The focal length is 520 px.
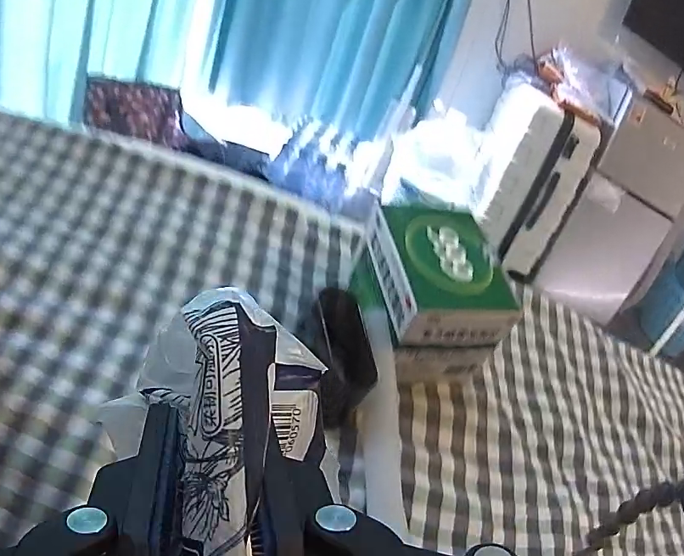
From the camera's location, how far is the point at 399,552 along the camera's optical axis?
0.073m

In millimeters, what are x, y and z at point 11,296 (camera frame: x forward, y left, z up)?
(257, 188, -11)

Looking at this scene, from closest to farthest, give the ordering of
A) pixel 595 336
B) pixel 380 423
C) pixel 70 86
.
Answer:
pixel 380 423 < pixel 595 336 < pixel 70 86

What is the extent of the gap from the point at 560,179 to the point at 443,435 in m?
1.416

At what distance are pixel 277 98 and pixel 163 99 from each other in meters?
0.567

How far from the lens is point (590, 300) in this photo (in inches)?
69.39

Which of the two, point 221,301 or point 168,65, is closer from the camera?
point 221,301

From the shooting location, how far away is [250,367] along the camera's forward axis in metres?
0.109

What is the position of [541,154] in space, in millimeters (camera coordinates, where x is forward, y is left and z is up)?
(1486, -625, 363)

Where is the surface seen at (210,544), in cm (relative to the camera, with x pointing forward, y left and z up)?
(8.5, 2.2, -4.9)

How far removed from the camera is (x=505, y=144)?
1571 mm

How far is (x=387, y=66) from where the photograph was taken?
1.837 meters

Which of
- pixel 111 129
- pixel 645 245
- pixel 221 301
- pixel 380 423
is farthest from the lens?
pixel 645 245

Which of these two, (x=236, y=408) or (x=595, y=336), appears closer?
(x=236, y=408)

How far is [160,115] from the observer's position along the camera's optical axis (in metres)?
1.478

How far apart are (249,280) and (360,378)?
0.110 m

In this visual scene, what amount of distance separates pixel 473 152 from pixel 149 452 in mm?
1654

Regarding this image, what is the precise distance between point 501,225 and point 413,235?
1418 mm

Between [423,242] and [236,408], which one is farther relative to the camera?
[423,242]

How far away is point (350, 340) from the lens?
283 mm

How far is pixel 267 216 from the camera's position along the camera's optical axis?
38.7 cm

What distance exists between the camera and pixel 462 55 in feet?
5.683

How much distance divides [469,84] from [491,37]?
0.642ft
